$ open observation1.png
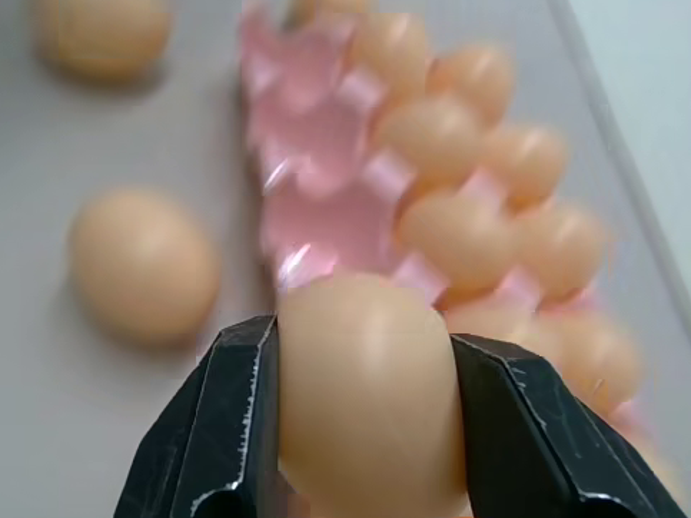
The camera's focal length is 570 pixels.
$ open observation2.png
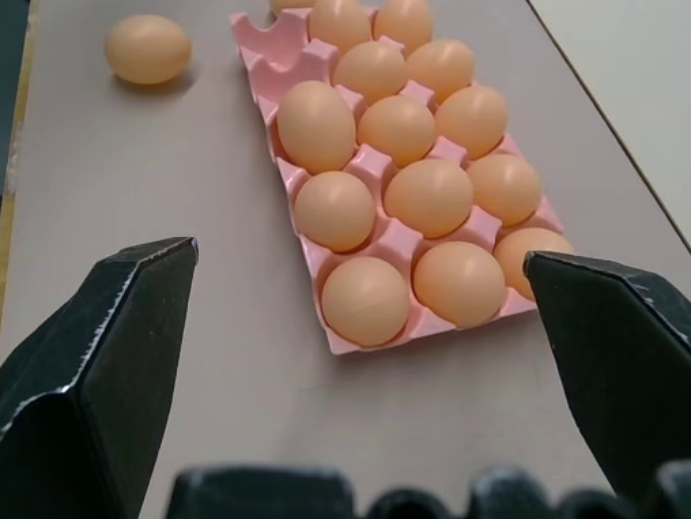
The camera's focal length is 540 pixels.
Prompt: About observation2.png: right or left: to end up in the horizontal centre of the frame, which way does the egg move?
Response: right

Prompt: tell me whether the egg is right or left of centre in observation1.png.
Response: left

